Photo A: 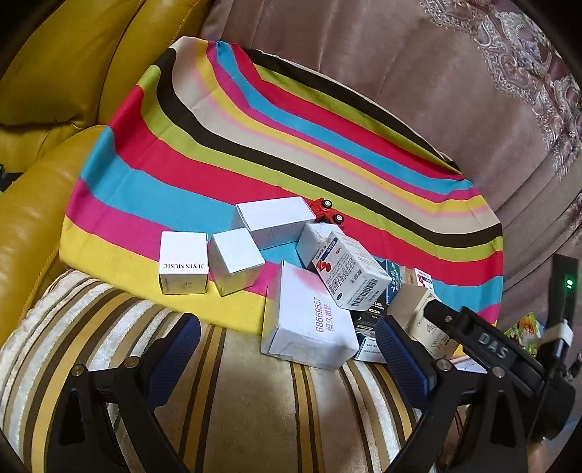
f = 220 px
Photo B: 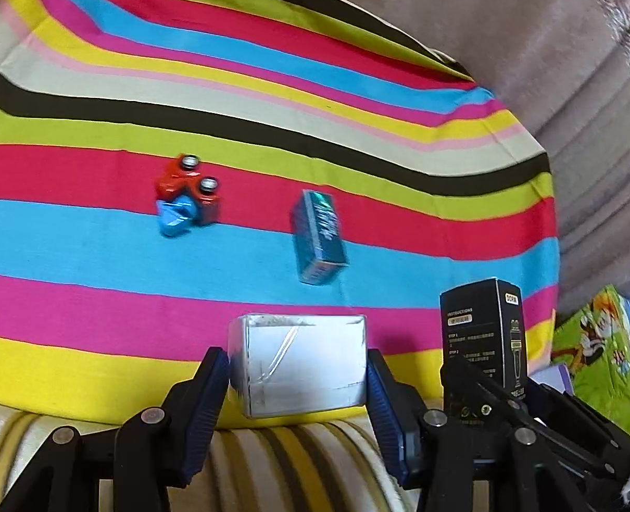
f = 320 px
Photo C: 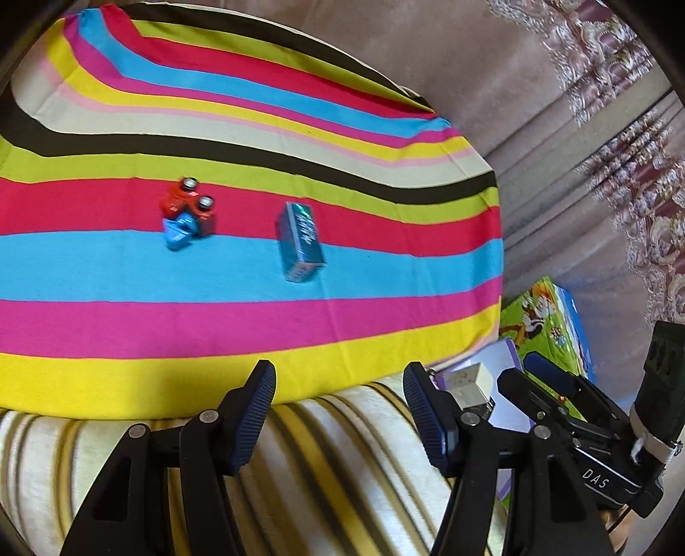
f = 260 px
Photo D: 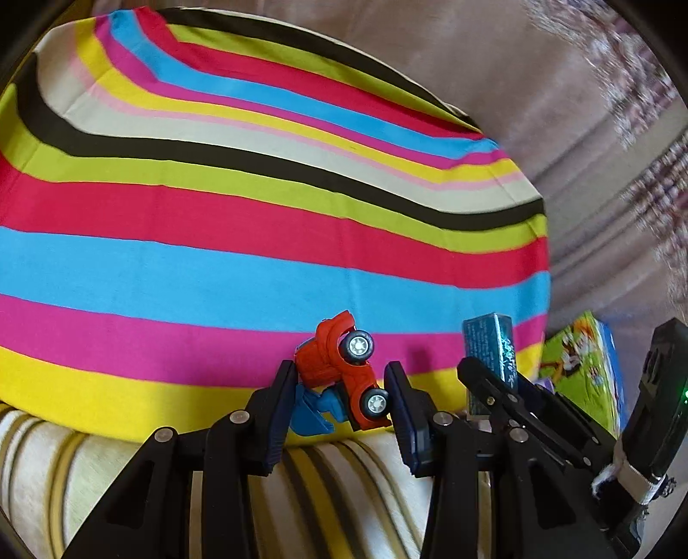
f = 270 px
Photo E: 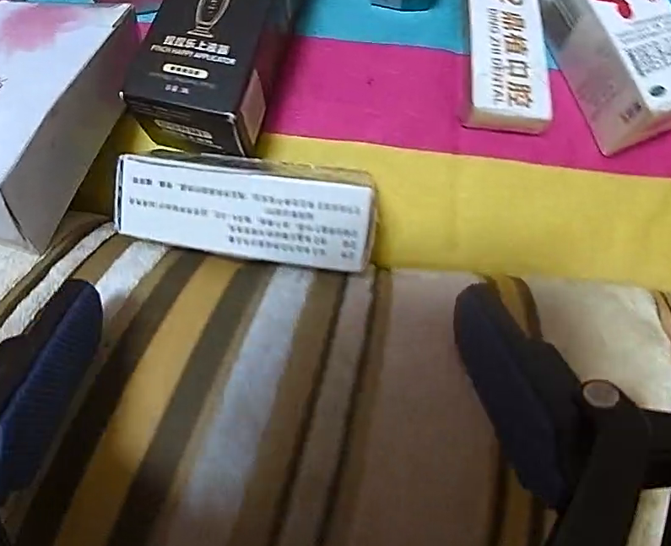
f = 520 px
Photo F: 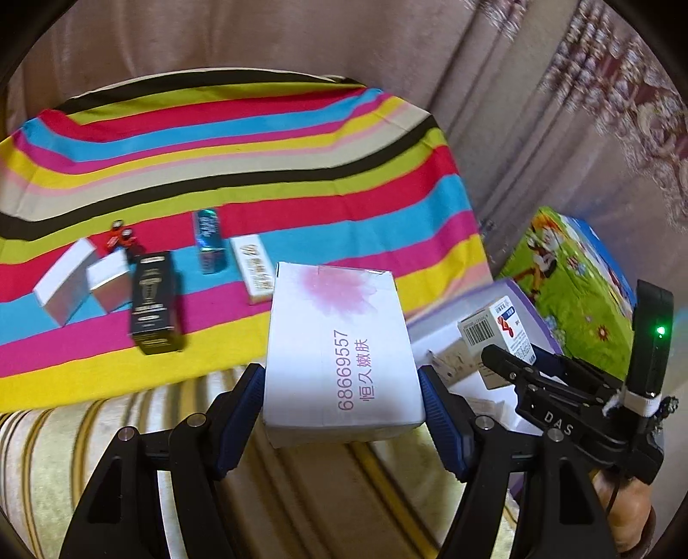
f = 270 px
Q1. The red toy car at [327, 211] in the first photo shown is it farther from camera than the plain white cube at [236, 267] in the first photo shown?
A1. Yep

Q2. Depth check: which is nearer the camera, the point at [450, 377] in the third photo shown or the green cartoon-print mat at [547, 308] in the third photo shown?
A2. The point at [450, 377] in the third photo shown

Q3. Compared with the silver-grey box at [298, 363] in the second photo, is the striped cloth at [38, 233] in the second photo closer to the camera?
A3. Nope

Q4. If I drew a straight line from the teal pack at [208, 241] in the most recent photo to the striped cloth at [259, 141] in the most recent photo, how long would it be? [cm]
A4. 34 cm

